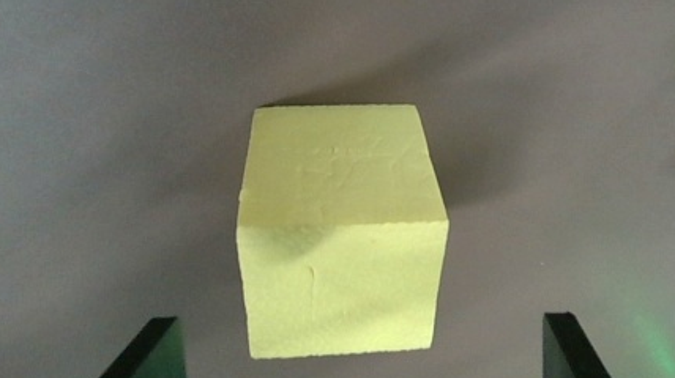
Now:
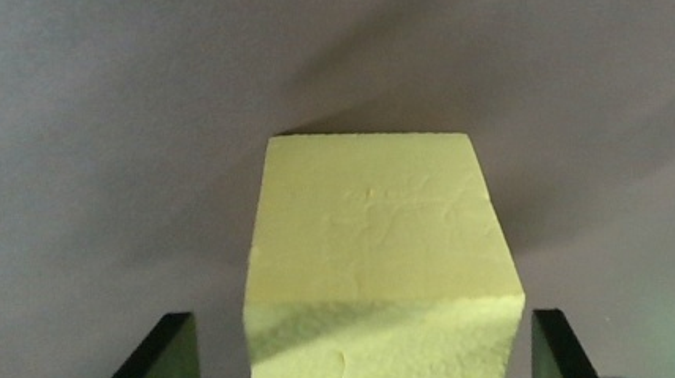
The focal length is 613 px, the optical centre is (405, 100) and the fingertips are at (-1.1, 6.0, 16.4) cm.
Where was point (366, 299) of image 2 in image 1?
[329, 224]
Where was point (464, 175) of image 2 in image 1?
[410, 137]
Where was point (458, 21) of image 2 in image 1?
[416, 5]
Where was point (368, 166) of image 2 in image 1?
[334, 130]
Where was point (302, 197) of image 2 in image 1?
[281, 153]
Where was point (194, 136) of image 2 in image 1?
[195, 107]
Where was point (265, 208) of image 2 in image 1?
[252, 161]
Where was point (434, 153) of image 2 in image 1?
[387, 120]
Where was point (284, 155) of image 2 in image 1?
[267, 122]
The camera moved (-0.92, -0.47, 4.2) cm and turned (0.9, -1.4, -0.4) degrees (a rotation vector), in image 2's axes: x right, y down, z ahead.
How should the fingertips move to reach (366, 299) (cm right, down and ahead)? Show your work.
Same point in image 1: (329, 224)
Lens distortion: small
Without the rotation = (329, 224) rotated by (-0.9, 1.4, 0.4) degrees = (343, 233)
Disparity in y = 233 − 299 = -66 px
Pixels from centre = 233 − 100 = 133 px
Depth = (focal length × move down − pixels from centre × move ahead) / disparity = (613 × (-0.47) − 133 × 4.2) / (-66) = (-288.11 − 558.6) / (-66) = -846.71 / (-66) = 12.8 cm
Right of the camera = (x − centre x) × depth / focal length = (366 − 405) × 12.8 / 613 = -0.8 cm
Down from the camera = (y − centre y) × depth / focal length = (299 − 100) × 12.8 / 613 = 4.2 cm
Offset = (right, down, depth) − fingertips = (-0.8, 4.2, 12.8) − (-1.1, 6.0, 16.4) = (0.3, -1.8, -3.6) cm
Between the fingers? no
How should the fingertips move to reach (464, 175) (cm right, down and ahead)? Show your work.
Same point in image 1: (410, 137)
Lens distortion: small
Without the rotation = (410, 137) rotated by (-0.9, 1.4, 0.4) degrees = (425, 147)
Disparity in x = 425 − 464 = -39 px
Pixels from centre = 425 − 405 = 20 px
Depth = (focal length × move right − pixels from centre × move ahead) / disparity = (613 × (-0.92) − 20 × 4.2) / (-39) = (-563.96 − 84) / (-39) = -647.96 / (-39) = 16.6 cm
Right of the camera = (x − centre x) × depth / focal length = (464 − 405) × 16.6 / 613 = 1.6 cm
Down from the camera = (y − centre y) × depth / focal length = (175 − 100) × 16.6 / 613 = 2.0 cm
Offset = (right, down, depth) − fingertips = (1.6, 2.0, 16.6) − (-1.1, 6.0, 16.4) = (2.7, -4.0, 0.2) cm
Between the fingers? no
